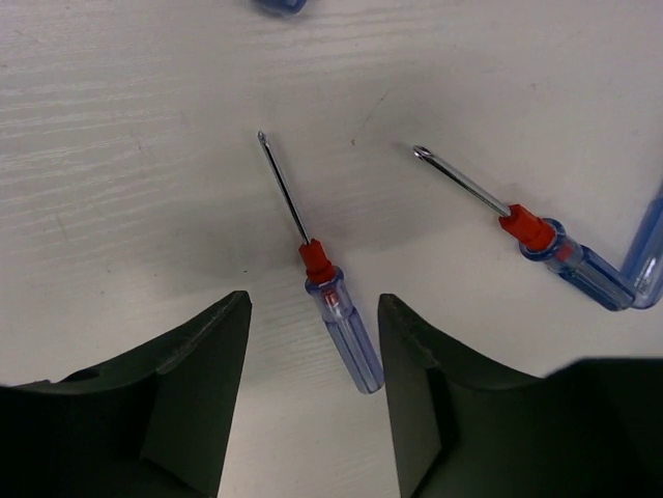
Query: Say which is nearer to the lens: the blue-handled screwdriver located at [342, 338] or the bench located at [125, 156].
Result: the bench
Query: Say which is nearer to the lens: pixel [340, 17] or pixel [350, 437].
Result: pixel [340, 17]
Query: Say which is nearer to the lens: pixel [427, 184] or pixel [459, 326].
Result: pixel [427, 184]
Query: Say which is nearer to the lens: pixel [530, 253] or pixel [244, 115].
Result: pixel [244, 115]
